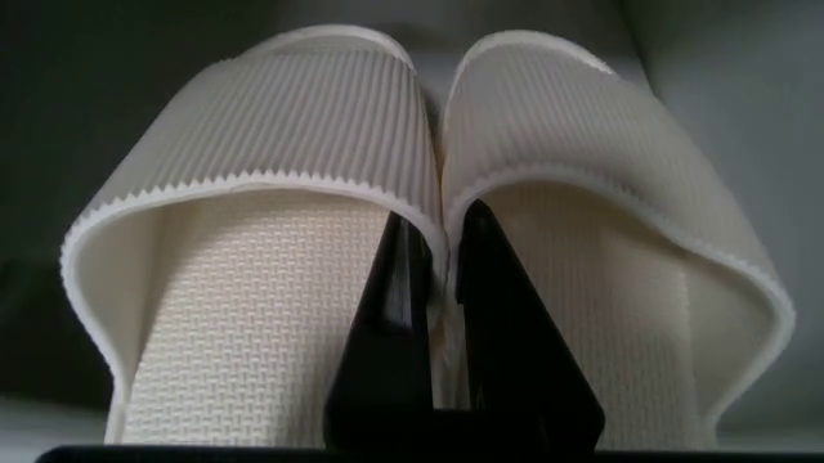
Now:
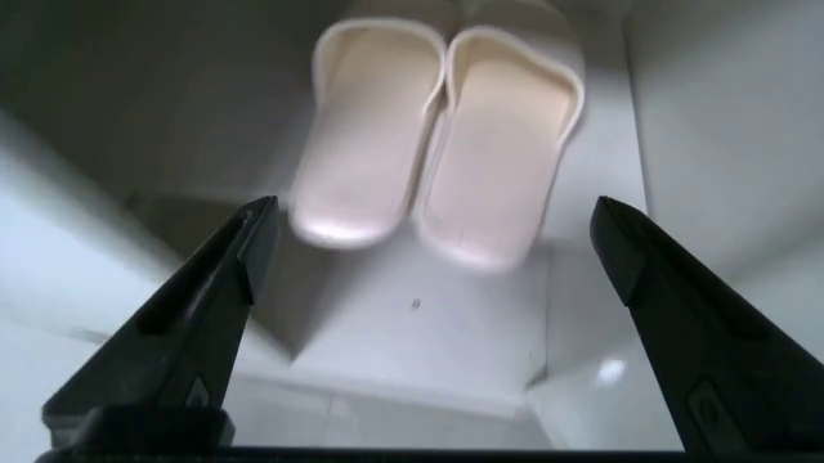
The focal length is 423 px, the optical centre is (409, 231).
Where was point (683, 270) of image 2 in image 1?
on the gripper
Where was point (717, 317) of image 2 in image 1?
on the gripper
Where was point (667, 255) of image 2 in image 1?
on the gripper
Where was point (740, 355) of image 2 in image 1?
on the gripper
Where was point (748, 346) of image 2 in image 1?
on the gripper
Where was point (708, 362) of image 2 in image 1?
on the gripper
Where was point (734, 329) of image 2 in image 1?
on the gripper
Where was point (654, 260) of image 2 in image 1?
on the gripper
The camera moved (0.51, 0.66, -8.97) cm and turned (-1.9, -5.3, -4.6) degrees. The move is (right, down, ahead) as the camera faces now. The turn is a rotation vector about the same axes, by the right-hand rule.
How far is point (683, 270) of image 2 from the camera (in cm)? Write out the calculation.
Match in image 1: it moves with the camera, so can't triangulate
Estimated depth ≈ 9.0 cm
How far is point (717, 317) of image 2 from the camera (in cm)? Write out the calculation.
Match in image 1: it moves with the camera, so can't triangulate
Estimated depth ≈ 7.9 cm
